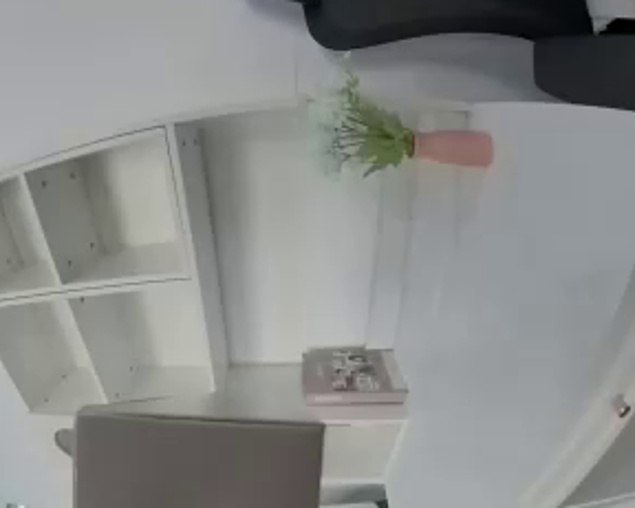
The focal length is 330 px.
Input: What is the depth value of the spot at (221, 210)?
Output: About 0.861 metres.
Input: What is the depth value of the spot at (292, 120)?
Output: About 0.821 metres.
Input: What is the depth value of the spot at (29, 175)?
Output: About 0.539 metres.
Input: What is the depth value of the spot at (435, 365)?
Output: About 0.765 metres.
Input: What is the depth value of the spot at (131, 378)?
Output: About 0.893 metres.
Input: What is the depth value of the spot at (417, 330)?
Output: About 0.870 metres.
